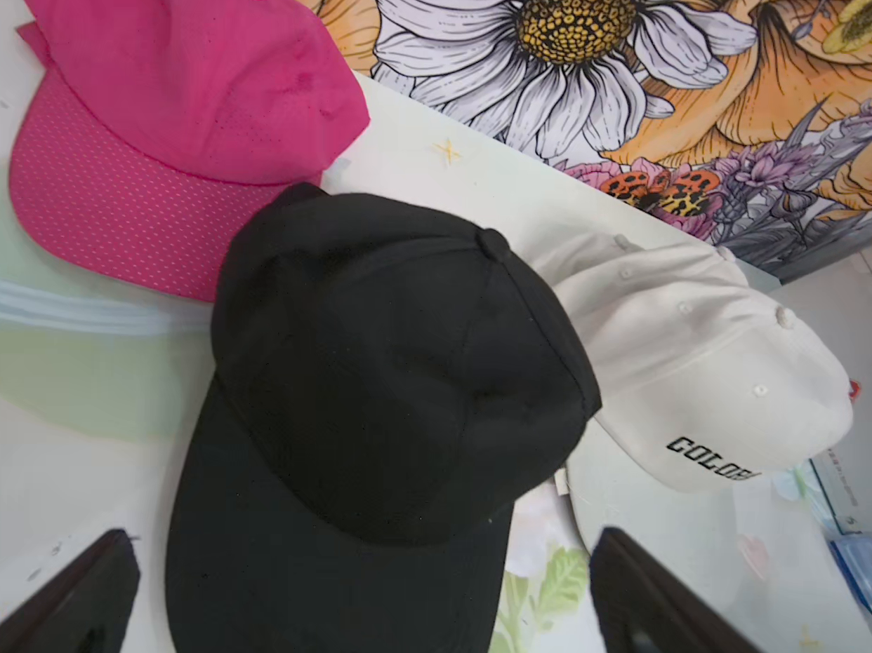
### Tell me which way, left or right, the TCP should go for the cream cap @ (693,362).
Right.

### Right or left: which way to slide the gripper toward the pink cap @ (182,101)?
Left.

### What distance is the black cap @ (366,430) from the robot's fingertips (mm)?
90 mm.

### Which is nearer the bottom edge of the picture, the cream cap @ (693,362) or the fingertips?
The fingertips.

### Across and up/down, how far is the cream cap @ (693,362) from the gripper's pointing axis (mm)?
Right by 206 mm, down by 87 mm.

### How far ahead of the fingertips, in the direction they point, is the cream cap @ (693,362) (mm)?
186 mm.

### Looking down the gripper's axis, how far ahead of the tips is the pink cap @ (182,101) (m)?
0.216 m.

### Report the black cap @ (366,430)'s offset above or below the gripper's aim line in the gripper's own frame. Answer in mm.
Down by 42 mm.

